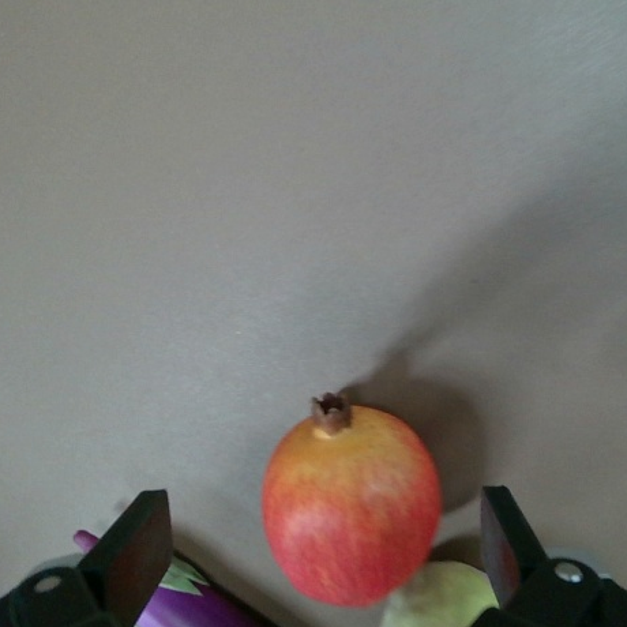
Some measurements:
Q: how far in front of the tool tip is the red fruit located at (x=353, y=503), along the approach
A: about 19 mm
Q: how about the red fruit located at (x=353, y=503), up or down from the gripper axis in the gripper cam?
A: down
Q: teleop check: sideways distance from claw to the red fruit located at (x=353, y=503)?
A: right 8 mm
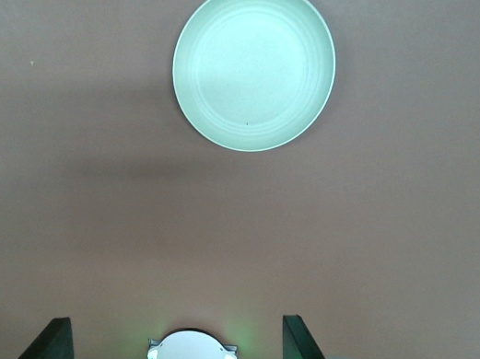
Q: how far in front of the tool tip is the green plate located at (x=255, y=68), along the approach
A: about 372 mm
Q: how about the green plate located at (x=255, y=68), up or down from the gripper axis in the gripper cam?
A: up
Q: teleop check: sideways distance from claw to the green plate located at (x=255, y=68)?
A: right 92 mm
